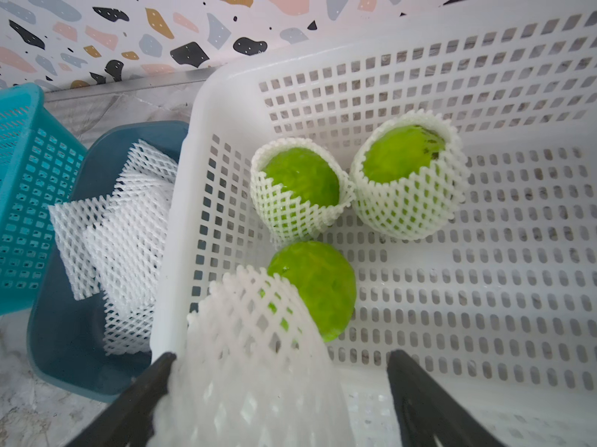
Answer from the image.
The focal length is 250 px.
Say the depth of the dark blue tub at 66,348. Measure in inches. 9.4 inches.
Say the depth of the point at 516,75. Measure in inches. 7.4 inches.
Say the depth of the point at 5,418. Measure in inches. 11.2 inches.
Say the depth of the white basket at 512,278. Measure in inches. 8.0 inches.
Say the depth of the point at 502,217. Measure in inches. 8.6 inches.
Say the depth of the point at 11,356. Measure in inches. 12.0 inches.
